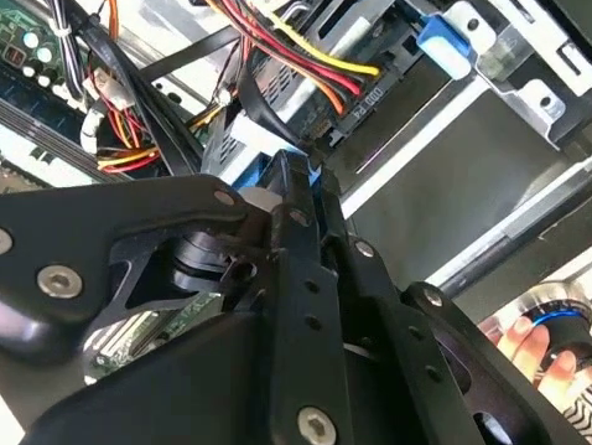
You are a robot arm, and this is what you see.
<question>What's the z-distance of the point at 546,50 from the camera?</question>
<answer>approximately 13.3 cm</answer>
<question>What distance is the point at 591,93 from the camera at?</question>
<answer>approximately 14.6 cm</answer>
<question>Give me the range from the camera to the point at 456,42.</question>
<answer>approximately 14.0 cm</answer>
